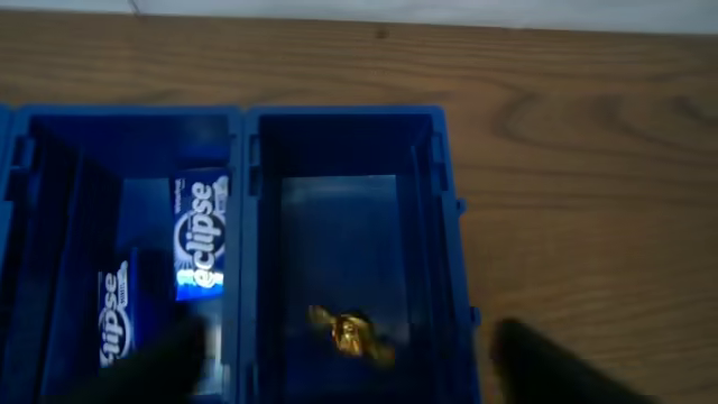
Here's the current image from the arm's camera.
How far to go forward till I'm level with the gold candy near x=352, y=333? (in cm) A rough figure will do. 8 centimeters
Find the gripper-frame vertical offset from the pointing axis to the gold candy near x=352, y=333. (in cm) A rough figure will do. Down by 9 centimeters
